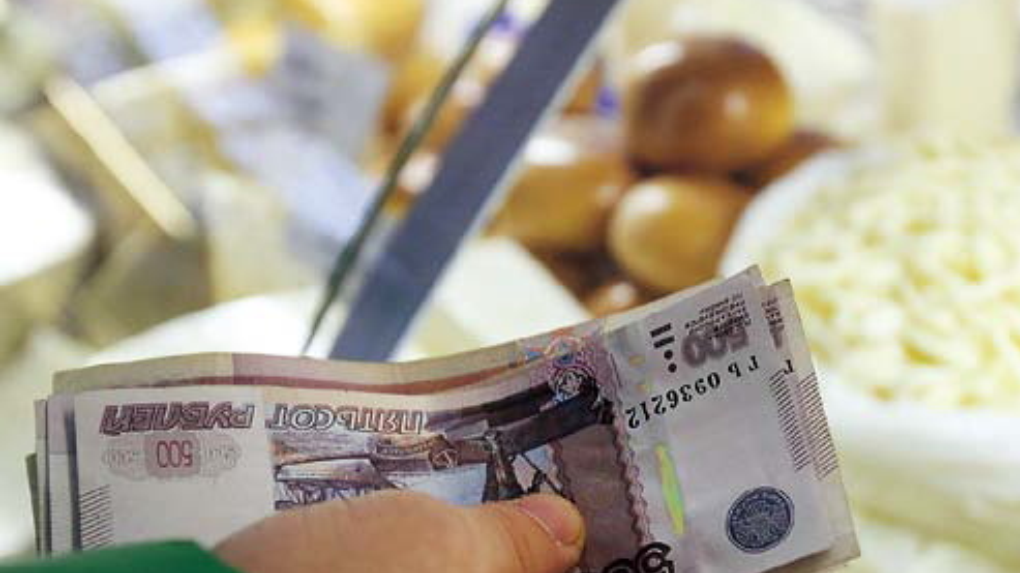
the russian ruble banknote at 483,431 depth from viewpoint ... 380 mm
